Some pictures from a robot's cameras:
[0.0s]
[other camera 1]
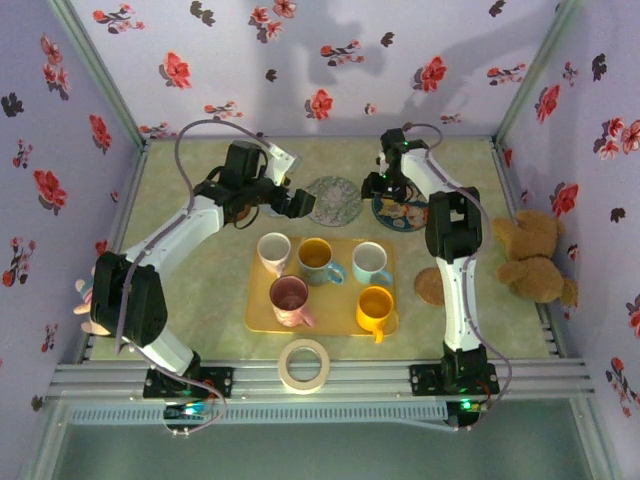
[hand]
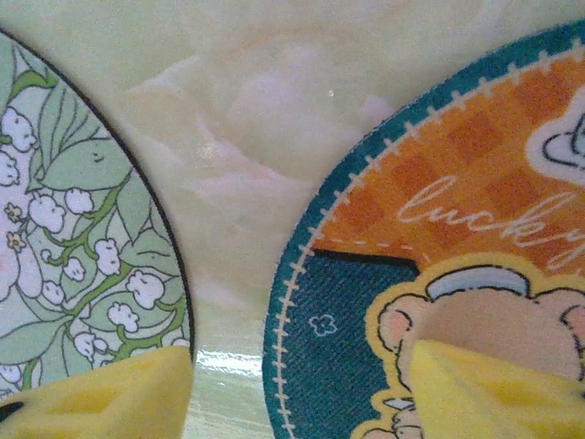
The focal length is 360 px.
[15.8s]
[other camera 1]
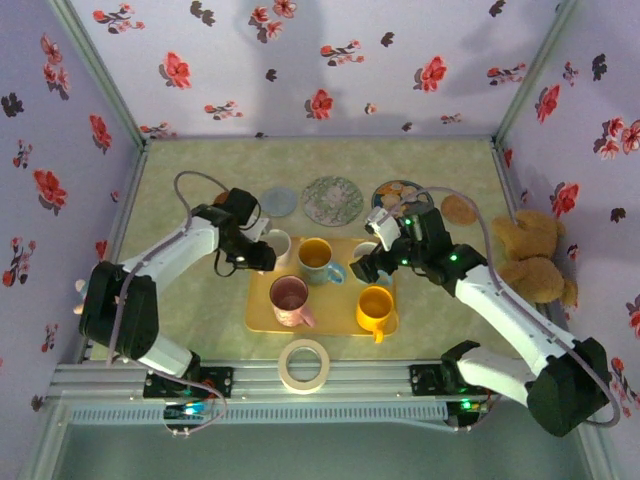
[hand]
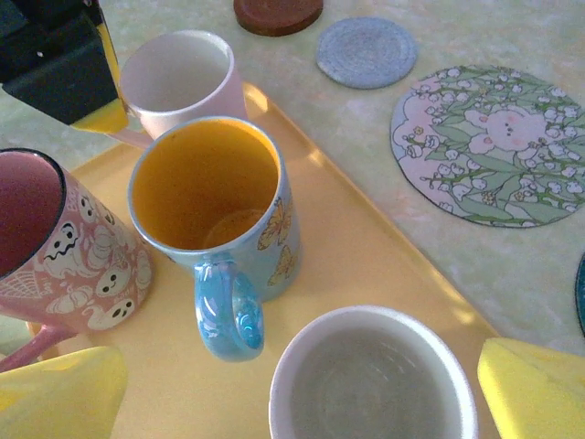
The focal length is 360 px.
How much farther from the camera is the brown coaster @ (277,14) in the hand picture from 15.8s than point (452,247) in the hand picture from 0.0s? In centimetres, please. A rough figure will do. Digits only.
33
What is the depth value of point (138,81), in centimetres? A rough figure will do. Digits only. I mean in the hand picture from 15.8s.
26
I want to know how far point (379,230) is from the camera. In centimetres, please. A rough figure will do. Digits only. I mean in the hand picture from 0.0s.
9
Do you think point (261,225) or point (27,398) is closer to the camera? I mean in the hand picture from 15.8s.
point (27,398)
